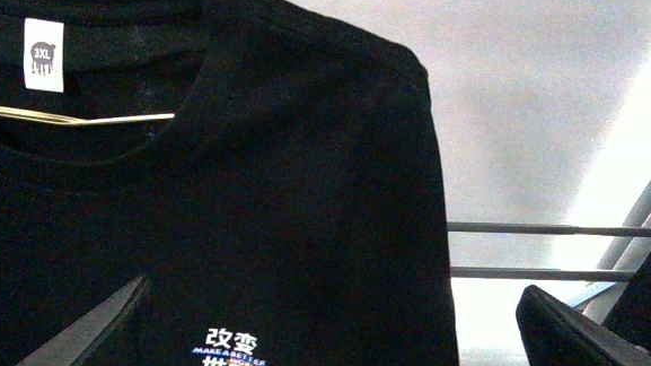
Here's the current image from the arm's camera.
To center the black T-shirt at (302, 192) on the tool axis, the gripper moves 0.3 cm left and 5.2 cm down.
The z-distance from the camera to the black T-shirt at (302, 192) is 25.5 cm.
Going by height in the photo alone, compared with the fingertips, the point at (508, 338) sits lower.
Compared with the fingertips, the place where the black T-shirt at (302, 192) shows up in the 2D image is higher.
